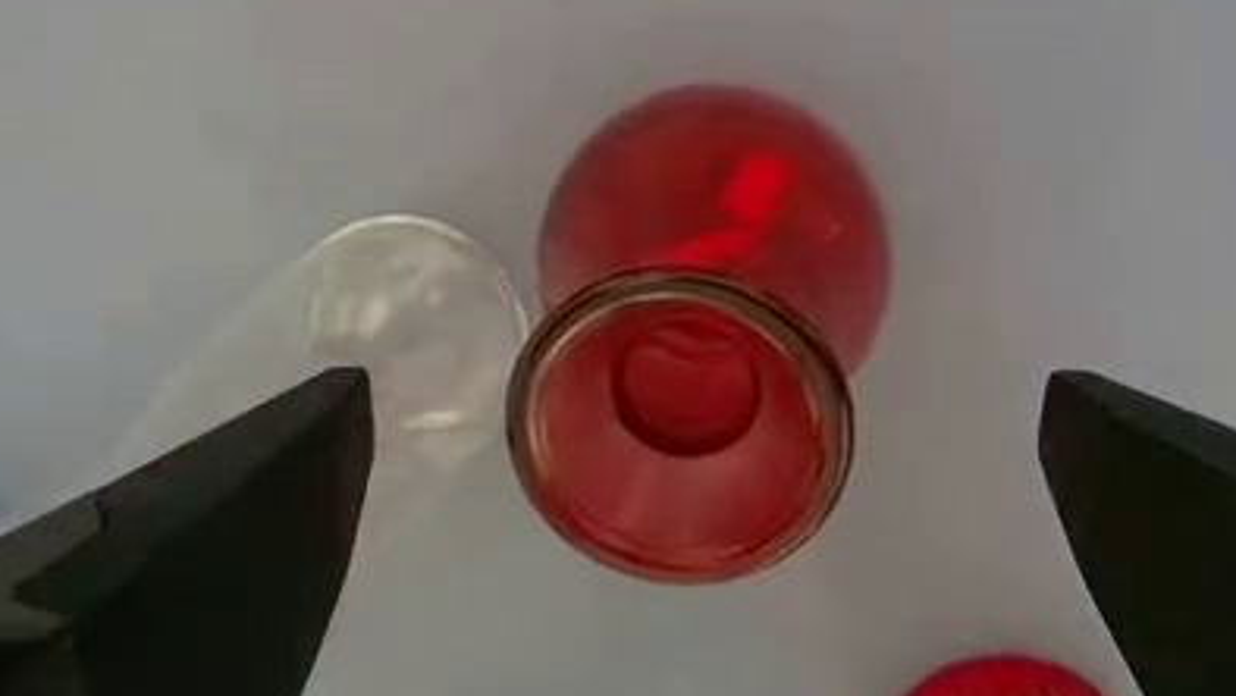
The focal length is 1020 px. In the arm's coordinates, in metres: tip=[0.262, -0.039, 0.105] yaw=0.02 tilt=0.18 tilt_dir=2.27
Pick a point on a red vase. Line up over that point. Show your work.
Red vase: at (679, 186)
Where the gripper would land: (707, 344)
Offset right in the picture: about -0.007 m
Offset up in the picture: about 0.009 m
Picture right, in the arm's axes = (cos(yaw), sin(yaw)) = (cos(0.02), sin(0.02)) = (1.000, 0.020)
Picture up, in the arm's axes = (-sin(yaw), cos(yaw)) = (-0.020, 1.000)
Move = offset right * picture right + offset up * picture up = -0.007 * (1.000, 0.020) + 0.009 * (-0.020, 1.000) = (-0.007, 0.009) m
Target = tip + move = (0.262, -0.039) + (-0.007, 0.009) = (0.255, -0.030) m
Length of the move = sqrt((-0.007)^2 + 0.009^2) = 0.011 m
Lined up before moving (within 0.02 m)? 0.011 < 0.02, so yes
